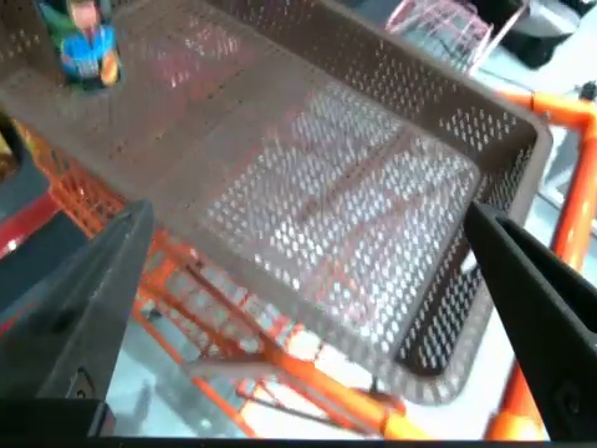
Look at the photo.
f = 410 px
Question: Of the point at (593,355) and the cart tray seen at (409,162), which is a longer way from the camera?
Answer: cart tray seen at (409,162)

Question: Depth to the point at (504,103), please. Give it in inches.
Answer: 18.0

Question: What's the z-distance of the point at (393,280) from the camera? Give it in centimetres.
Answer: 42.1

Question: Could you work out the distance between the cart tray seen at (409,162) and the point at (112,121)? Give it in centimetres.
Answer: 35.1

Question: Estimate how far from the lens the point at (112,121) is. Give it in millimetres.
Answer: 435

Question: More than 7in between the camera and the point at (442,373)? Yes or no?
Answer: Yes.

